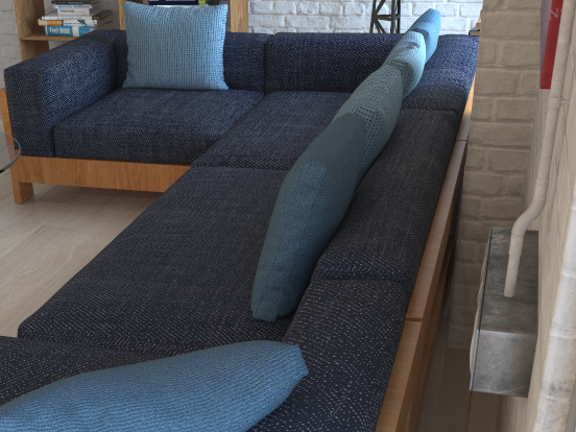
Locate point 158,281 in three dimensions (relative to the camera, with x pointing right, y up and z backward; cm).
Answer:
(-35, -17, -245)

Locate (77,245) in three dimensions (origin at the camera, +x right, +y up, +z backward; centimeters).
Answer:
(-89, -12, -385)

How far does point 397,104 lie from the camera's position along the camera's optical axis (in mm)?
3024

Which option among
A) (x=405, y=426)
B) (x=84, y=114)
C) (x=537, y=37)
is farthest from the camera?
(x=84, y=114)

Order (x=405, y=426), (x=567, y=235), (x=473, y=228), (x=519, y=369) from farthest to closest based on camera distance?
(x=473, y=228)
(x=405, y=426)
(x=519, y=369)
(x=567, y=235)

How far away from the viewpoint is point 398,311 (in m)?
1.86

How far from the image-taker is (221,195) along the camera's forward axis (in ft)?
10.3

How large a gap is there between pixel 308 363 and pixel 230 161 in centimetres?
206

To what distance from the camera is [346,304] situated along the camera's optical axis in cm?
183

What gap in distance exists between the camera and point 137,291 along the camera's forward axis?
2.39 metres

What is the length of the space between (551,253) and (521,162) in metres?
1.61

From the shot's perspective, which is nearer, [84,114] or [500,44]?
[500,44]

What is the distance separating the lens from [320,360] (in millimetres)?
1619

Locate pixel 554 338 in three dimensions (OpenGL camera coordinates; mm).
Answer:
(299, -139, -1040)

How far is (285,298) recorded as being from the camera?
224 centimetres

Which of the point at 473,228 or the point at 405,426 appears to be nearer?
the point at 405,426

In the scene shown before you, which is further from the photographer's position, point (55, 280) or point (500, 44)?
point (55, 280)

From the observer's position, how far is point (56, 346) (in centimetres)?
215

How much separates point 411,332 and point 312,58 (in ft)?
9.27

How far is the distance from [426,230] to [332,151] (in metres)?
0.33

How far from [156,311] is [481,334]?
1.20 meters

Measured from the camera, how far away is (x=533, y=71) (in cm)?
268

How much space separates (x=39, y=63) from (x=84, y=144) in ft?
1.35
